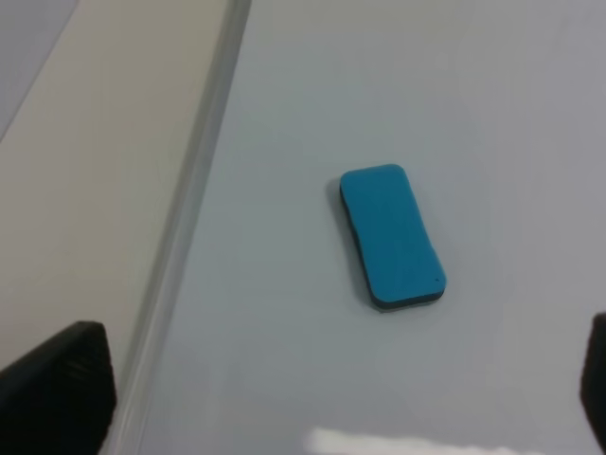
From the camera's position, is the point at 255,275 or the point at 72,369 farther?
the point at 255,275

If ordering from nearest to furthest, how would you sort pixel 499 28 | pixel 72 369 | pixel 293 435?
1. pixel 72 369
2. pixel 293 435
3. pixel 499 28

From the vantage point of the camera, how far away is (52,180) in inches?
17.73

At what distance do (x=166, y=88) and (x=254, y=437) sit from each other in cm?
30.6

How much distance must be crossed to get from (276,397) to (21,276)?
19.6cm

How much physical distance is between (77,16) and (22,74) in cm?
9.0

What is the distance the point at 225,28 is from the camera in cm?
55.3

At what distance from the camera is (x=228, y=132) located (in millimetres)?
486

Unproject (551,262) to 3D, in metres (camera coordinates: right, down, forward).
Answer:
(0.175, 0.022, 0.418)

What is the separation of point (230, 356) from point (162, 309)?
0.061 meters

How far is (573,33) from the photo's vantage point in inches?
21.45

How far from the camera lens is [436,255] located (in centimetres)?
39.1

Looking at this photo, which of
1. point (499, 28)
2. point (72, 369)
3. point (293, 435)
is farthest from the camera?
point (499, 28)

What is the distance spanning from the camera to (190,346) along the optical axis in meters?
0.385

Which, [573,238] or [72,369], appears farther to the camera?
[573,238]

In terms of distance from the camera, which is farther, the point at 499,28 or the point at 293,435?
the point at 499,28

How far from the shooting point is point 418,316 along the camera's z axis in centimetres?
39.7

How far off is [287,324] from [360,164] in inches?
5.88

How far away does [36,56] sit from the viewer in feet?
1.666

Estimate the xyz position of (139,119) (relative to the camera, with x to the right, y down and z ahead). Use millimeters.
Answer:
(-140, -92, 481)

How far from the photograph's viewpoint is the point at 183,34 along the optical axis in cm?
54.0

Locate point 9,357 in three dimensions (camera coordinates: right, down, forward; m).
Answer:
(-0.190, 0.081, 0.369)

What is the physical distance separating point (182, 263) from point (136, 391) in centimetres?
9.7
